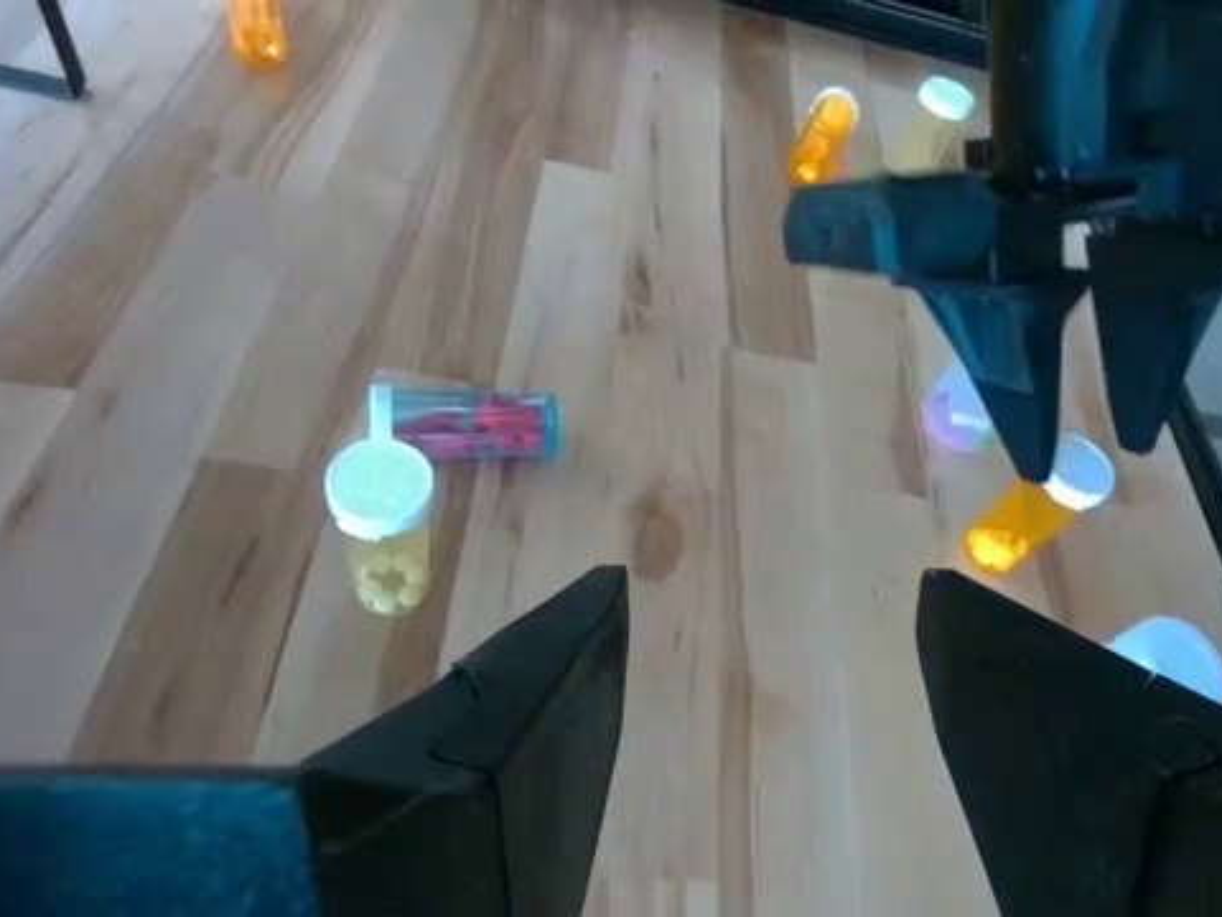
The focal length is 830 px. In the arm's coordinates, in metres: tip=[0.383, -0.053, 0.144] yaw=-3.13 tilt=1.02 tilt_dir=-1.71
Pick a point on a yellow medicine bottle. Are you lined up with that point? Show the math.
Yellow medicine bottle: pixel (383, 475)
Spot straight below the gripper: (615, 868)
Gap right in the picture: about -0.077 m
Gap up in the picture: about 0.077 m
Picture right, in the arm's axes = (cos(yaw), sin(yaw)) = (cos(-3.13), sin(-3.13)) = (-1.000, -0.012)
Picture up, in the arm's axes = (-sin(yaw), cos(yaw)) = (0.012, -1.000)
Move = gap right * picture right + gap up * picture up = -0.077 * (-1.000, -0.012) + 0.077 * (0.012, -1.000) = (0.078, -0.076) m
New position = tip + move = (0.383, -0.053) + (0.078, -0.076) = (0.461, -0.129) m
Length of the move = sqrt(0.078^2 + (-0.076)^2) = 0.109 m
Lined up (within 0.02 m)? 0.109 >= 0.02, so no
